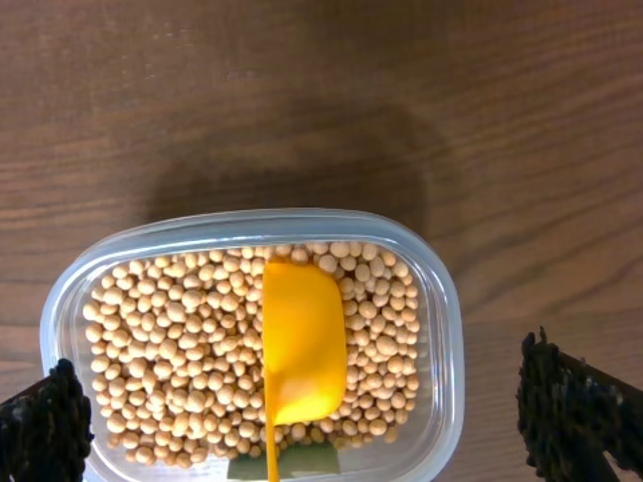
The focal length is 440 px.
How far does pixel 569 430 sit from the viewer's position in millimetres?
83

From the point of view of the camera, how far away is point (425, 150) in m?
0.23

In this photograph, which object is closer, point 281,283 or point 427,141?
point 281,283

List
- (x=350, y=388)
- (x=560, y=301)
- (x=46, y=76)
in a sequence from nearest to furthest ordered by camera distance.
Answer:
(x=350, y=388) < (x=46, y=76) < (x=560, y=301)

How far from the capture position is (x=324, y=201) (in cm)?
22.9

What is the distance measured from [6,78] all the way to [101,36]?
55mm

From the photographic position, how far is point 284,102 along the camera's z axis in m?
0.22

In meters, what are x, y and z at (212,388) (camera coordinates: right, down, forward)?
(-0.046, 0.062, 0.180)

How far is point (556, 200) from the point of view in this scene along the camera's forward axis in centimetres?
23.6

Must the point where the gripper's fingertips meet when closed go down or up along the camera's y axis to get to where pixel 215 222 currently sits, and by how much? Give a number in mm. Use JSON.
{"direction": "up", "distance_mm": 41}

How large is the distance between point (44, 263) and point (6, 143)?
0.216 ft

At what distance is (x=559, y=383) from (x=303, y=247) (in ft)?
0.34

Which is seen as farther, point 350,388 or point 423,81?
point 423,81

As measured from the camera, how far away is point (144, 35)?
21.2cm

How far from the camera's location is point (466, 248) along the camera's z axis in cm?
23.7

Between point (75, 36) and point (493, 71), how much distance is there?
213 mm

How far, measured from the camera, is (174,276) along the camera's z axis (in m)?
0.17

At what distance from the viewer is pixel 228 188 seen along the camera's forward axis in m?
0.23

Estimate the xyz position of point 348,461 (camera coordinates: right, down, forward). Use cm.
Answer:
(1.1, 9.5, 18.8)

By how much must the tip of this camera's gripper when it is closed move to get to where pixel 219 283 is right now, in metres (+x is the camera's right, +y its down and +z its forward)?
(-0.035, -0.017, 0.081)

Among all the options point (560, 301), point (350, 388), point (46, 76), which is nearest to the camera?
point (350, 388)

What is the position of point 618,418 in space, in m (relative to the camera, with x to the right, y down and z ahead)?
(0.046, 0.028, 0.071)

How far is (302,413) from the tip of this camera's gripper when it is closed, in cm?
7.9

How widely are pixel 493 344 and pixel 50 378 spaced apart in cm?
22.3

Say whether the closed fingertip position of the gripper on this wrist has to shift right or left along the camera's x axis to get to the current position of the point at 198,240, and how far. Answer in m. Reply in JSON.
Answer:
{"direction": "left", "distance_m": 0.039}

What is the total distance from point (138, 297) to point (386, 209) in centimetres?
13.0
